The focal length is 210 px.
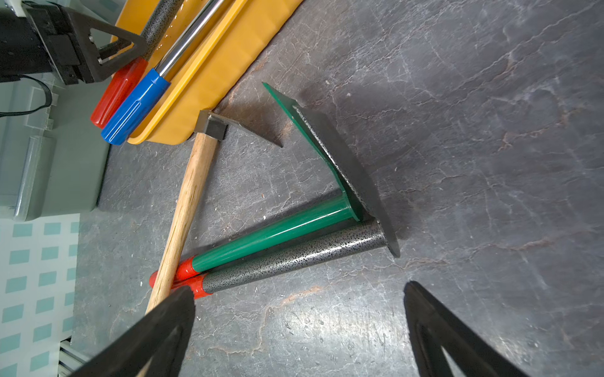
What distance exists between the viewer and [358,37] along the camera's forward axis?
22.0 centimetres

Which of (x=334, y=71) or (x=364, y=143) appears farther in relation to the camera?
(x=334, y=71)

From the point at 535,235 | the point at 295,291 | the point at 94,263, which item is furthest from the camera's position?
the point at 94,263

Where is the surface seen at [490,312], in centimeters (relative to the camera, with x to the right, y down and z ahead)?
(13.9, 8.7, 15.1)

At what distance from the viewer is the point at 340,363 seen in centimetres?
19.7

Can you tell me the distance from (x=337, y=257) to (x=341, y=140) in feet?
0.341

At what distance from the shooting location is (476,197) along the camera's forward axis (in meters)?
0.161

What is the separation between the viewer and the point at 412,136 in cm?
18.6

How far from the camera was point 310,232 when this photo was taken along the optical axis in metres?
0.207

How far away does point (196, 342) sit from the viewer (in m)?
0.296

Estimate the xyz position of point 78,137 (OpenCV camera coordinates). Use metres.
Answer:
(-0.460, -0.088, 0.445)

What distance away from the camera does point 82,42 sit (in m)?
0.236

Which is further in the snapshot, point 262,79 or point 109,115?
point 109,115

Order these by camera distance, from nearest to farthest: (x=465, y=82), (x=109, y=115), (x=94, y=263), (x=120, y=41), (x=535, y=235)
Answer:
(x=535, y=235), (x=465, y=82), (x=120, y=41), (x=109, y=115), (x=94, y=263)

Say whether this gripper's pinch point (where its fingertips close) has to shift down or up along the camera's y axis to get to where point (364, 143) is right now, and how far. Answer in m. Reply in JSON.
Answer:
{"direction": "up", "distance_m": 0.086}

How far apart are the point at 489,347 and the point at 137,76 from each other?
42.3cm

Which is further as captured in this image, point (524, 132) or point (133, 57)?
point (133, 57)

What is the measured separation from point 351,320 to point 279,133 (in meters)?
0.200

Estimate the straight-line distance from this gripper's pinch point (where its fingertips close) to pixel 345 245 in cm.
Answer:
8.8

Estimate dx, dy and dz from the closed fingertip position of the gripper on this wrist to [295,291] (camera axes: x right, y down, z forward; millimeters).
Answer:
(-2, 59, 133)

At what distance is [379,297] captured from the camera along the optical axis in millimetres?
187

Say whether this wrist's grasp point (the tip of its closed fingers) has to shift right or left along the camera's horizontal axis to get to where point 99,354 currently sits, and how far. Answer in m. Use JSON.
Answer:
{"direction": "left", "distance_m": 0.057}

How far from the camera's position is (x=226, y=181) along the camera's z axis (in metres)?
0.297

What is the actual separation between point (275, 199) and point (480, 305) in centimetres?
19.9

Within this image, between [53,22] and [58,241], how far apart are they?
0.605 m

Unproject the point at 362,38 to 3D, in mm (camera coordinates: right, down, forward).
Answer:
(68, -138, 217)

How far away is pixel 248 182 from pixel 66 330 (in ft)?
2.317
